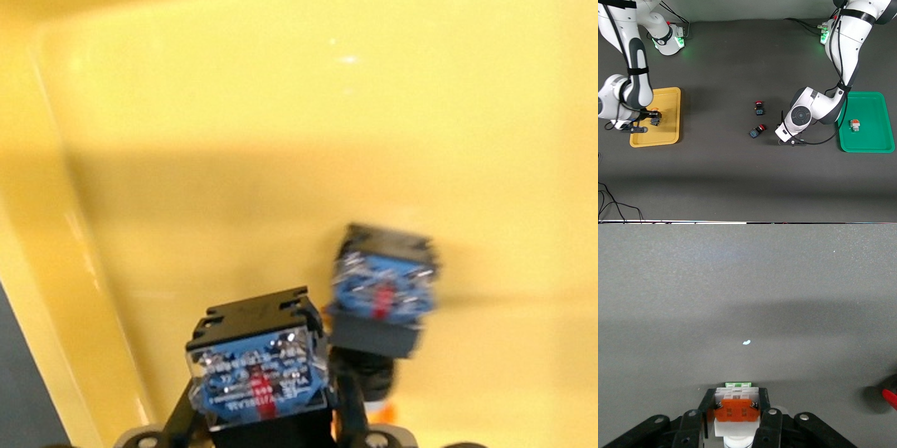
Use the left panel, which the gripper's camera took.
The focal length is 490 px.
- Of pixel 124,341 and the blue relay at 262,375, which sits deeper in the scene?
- Pixel 124,341.
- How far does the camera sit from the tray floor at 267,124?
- ~18.2 cm.
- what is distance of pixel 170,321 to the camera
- ~21.5 cm.
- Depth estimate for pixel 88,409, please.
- ~20.6 cm.
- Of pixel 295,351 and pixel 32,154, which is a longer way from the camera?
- Pixel 32,154.
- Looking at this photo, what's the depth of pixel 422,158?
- ~18.0 cm.
